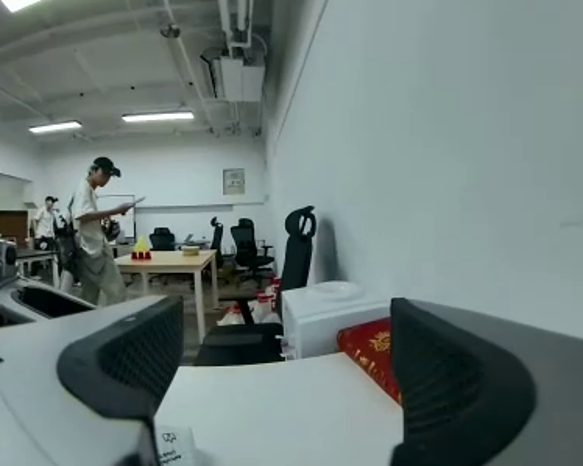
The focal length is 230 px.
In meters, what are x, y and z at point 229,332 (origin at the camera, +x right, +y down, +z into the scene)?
(-0.362, 0.611, 1.394)

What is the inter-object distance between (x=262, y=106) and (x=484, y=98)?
4153 mm

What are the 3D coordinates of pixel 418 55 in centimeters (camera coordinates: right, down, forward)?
(31.4, -40.6, 42.3)

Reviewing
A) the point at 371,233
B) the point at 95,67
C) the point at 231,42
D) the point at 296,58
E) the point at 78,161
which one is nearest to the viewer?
the point at 371,233

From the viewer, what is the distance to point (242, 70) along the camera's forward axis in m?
2.298

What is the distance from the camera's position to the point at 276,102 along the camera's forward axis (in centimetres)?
282.3

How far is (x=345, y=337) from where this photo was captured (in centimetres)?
59.1

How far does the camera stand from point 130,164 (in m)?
4.285

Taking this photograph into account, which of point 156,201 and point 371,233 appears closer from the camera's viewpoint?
point 371,233

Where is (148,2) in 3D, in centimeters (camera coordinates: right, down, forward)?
(-162.9, -252.0, 158.4)

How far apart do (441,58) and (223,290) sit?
3.921 meters

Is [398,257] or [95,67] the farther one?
[95,67]

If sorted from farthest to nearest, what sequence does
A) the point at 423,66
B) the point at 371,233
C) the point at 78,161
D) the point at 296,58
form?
the point at 78,161
the point at 296,58
the point at 371,233
the point at 423,66

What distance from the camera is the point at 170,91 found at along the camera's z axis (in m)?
3.292

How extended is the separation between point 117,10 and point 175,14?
72.9cm

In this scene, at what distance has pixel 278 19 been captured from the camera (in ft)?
6.131

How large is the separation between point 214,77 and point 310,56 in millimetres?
1871

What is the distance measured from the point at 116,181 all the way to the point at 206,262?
3785 millimetres

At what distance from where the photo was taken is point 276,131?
9.669ft

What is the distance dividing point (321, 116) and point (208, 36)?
220.6 centimetres

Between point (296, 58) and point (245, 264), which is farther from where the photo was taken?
point (245, 264)

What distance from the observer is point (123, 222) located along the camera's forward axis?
436.0cm

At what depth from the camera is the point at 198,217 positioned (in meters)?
4.753
